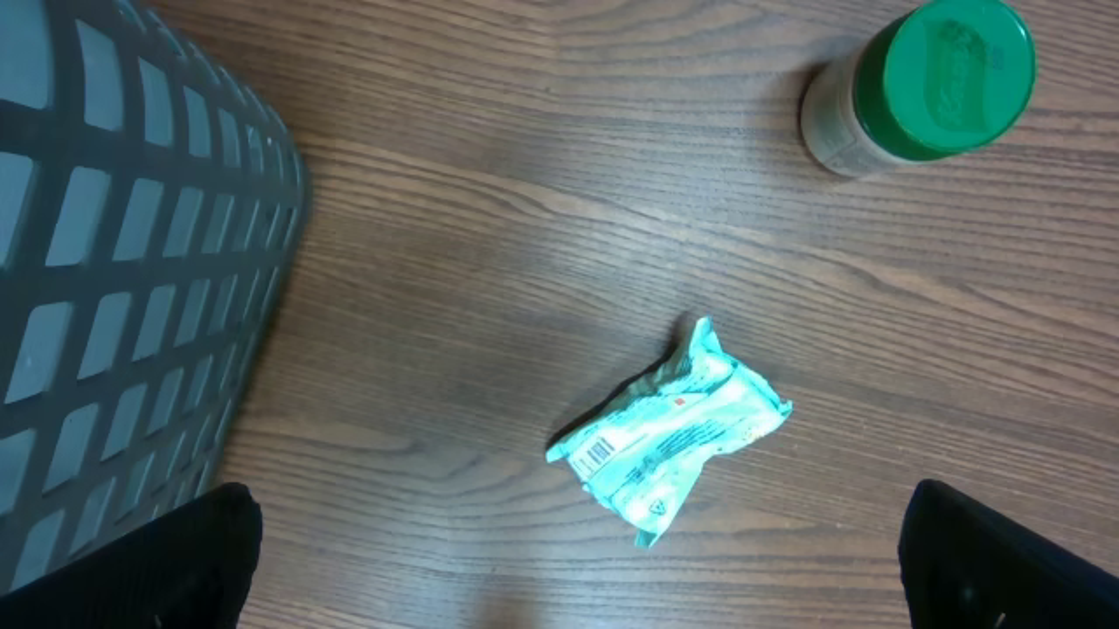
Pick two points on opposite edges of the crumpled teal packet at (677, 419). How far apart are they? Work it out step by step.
True span ≈ 11.3 cm
Edges: (594, 498), (739, 362)
Span in pixels = sqrt((739 - 594)^2 + (498 - 362)^2) = 199 px
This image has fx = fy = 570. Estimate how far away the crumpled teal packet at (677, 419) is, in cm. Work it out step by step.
Distance from the camera = focal length * true span / span in pixels = 570 * 11.3 / 199 = 32.4 cm
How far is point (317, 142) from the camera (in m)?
0.32
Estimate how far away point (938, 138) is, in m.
0.24
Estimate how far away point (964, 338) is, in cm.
33.7
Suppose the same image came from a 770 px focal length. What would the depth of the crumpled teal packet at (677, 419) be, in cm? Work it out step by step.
Distance from the camera = focal length * true span / span in pixels = 770 * 11.3 / 199 = 43.7 cm
